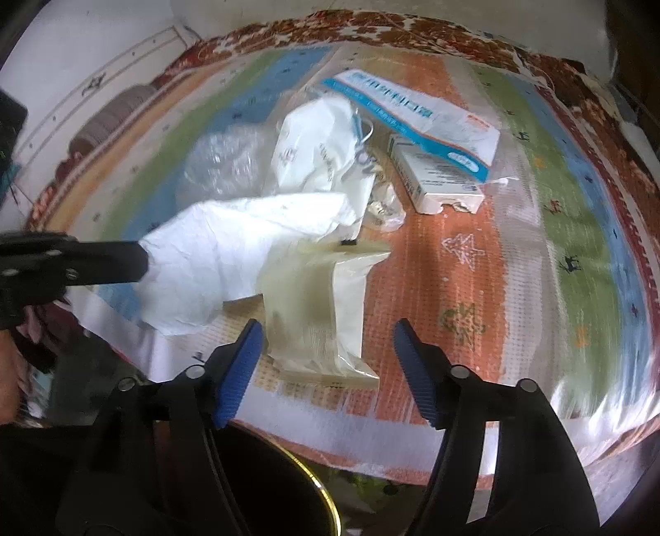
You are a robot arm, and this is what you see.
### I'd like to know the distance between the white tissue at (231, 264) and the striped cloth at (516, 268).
approximately 231 millimetres

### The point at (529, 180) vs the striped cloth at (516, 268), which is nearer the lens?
the striped cloth at (516, 268)

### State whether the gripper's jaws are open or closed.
Open

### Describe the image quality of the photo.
The photo is somewhat soft and grainy, with wide-angle distortion.

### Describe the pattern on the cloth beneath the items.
It has wide multicoloured stripes decorated with small figures such as stars and reindeer.

